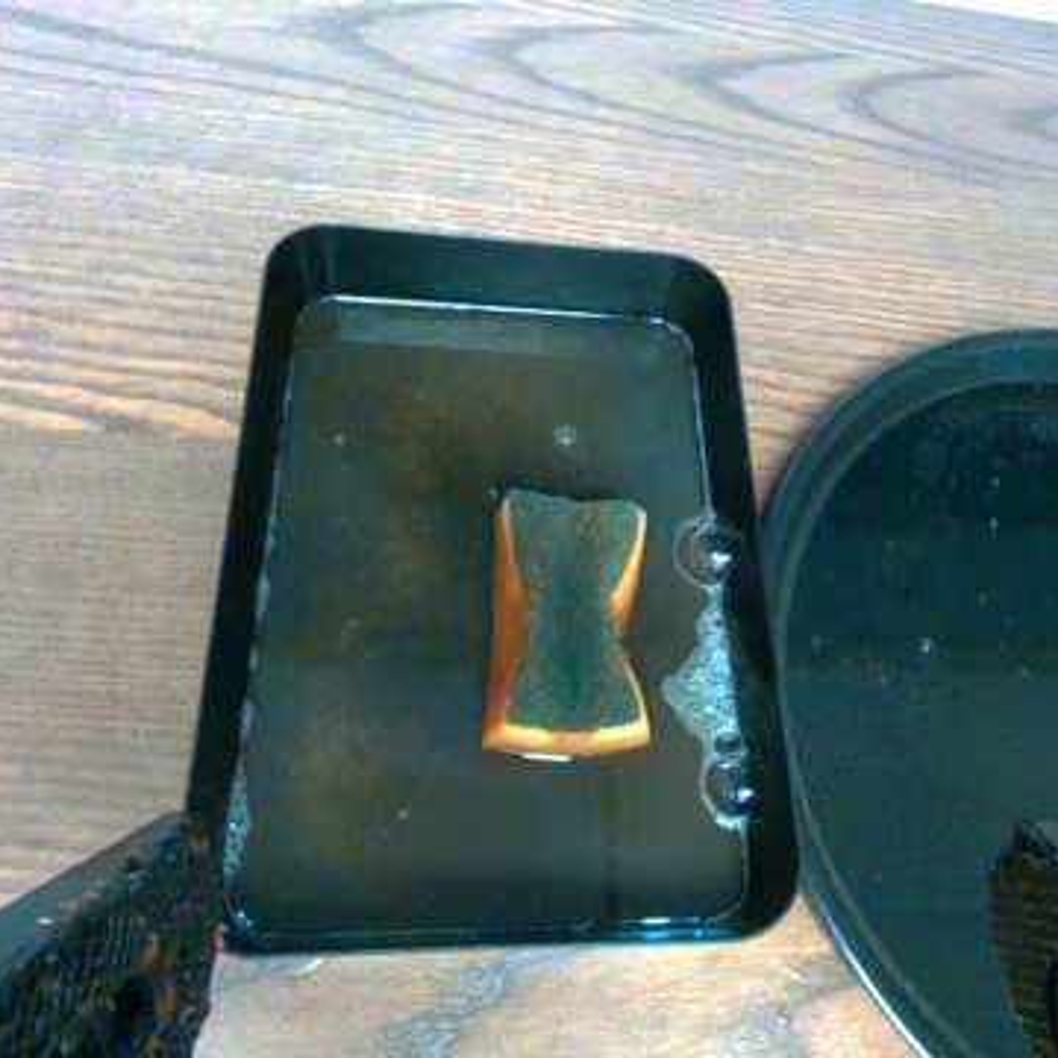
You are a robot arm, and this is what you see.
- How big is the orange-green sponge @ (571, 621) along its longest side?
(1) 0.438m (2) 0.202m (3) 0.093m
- (3)
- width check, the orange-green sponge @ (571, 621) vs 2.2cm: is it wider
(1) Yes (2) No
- (1)
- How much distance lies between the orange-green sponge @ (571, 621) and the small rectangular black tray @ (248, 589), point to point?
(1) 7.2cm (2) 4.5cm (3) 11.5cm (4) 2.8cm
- (3)
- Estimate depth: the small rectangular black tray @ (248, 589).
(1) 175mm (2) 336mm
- (2)
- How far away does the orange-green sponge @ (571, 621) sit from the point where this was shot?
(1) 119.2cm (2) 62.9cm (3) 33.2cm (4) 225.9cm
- (3)
